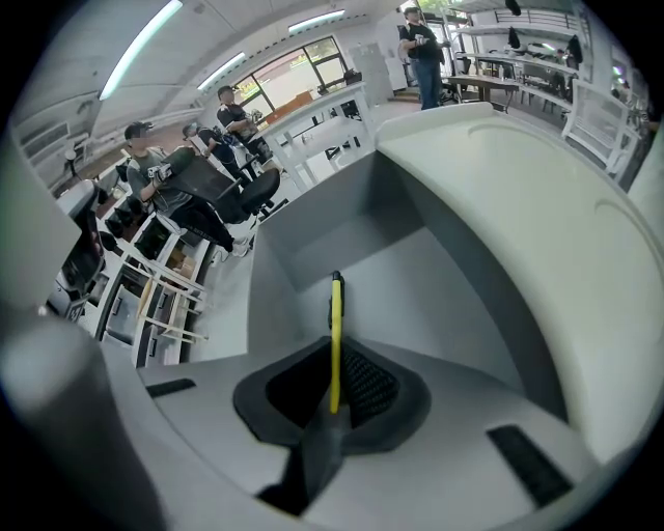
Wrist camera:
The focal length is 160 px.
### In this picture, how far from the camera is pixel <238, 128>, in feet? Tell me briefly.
I'd estimate 4.9 feet.

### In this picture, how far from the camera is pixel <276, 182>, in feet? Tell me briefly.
I'd estimate 3.6 feet.

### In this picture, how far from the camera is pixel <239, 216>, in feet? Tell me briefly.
I'd estimate 3.6 feet.

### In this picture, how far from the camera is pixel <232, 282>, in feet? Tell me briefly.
I'd estimate 4.8 feet.

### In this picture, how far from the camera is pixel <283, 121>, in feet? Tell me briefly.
I'd estimate 1.9 feet.

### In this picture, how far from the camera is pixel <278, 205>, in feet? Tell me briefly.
I'd estimate 5.7 feet.

